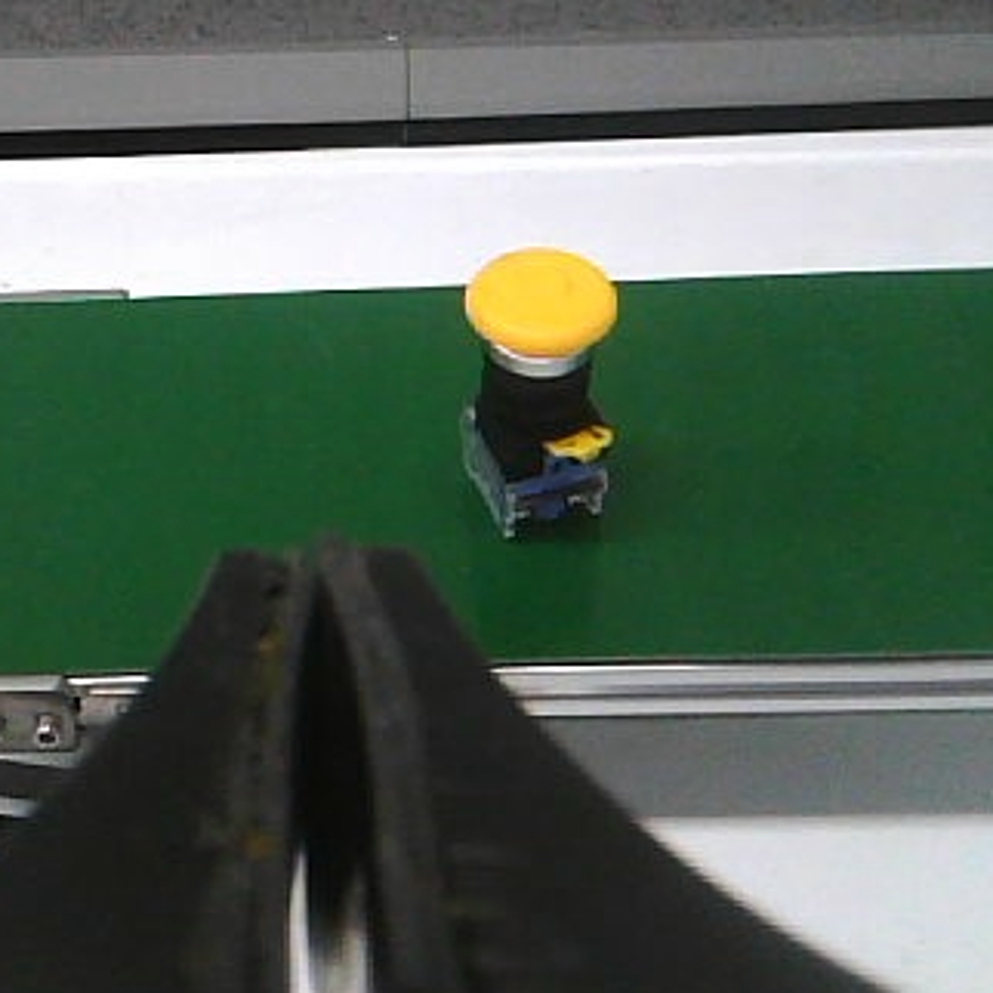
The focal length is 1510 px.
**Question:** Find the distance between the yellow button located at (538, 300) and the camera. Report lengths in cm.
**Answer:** 39.5 centimeters

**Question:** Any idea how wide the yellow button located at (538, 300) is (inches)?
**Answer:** 1.5 inches

